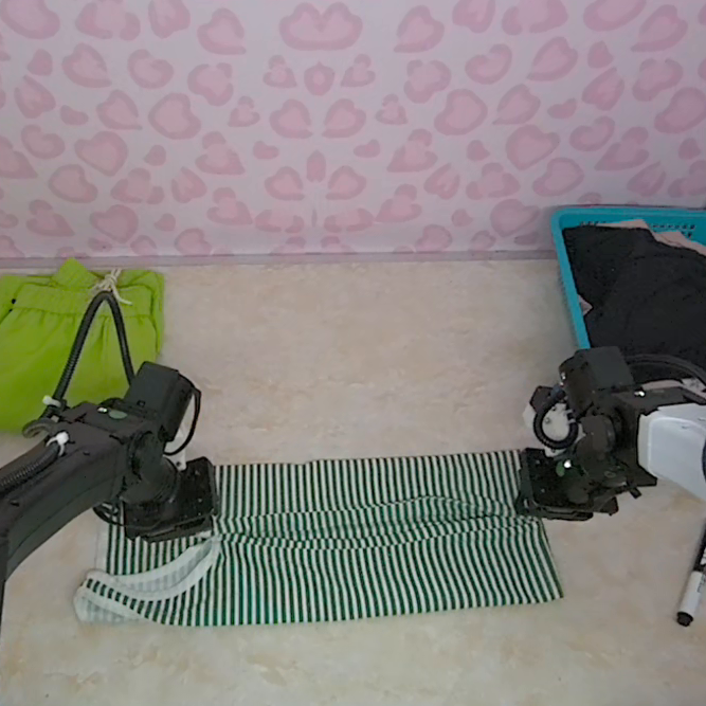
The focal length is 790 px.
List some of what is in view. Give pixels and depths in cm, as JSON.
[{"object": "pink garment in basket", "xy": [673, 236], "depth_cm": 114.6}]
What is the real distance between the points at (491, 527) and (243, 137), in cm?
60.3
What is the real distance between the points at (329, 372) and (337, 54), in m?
0.419
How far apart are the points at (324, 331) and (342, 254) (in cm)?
16.9
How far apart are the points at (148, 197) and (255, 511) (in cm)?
50.6
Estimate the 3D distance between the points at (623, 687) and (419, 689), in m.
0.215
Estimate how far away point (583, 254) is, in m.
1.097
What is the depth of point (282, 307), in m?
1.177
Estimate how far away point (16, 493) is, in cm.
54.2
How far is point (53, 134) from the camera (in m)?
1.095
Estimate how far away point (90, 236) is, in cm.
123.6
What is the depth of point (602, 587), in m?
0.902
